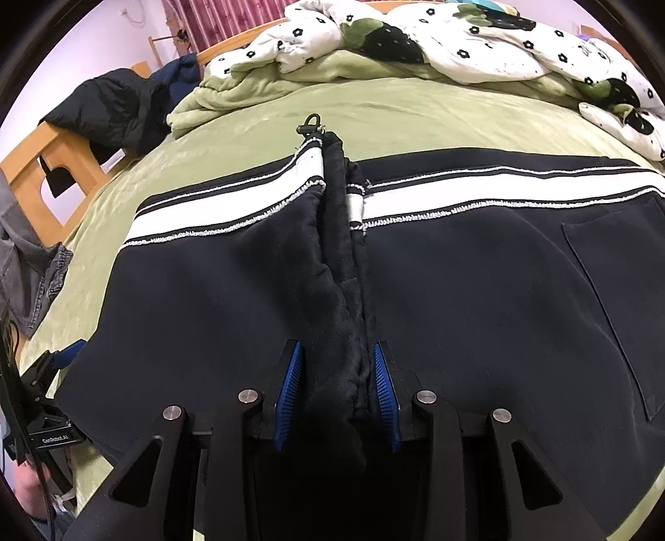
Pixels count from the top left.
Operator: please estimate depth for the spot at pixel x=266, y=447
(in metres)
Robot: 0.062 metres
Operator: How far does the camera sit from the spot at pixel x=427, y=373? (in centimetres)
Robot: 10.6 centimetres
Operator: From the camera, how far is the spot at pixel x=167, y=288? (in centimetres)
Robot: 15.9 centimetres
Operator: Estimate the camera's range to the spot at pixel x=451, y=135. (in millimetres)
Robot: 236 millimetres
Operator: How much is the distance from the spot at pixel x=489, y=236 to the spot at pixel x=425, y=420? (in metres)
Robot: 0.118 metres
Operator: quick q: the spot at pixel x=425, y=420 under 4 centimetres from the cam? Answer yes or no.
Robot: no
